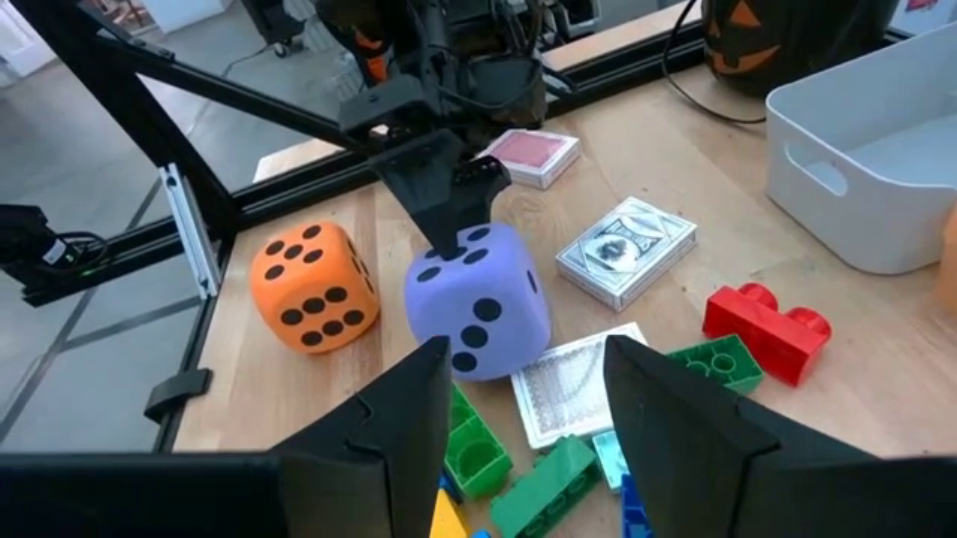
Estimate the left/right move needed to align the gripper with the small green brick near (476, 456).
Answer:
Left: 0.5 inches.
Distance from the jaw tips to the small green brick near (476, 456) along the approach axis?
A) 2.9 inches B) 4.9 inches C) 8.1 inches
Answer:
B)
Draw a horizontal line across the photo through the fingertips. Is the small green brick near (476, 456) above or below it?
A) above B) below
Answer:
B)
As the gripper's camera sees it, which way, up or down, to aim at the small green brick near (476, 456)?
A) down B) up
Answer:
A)
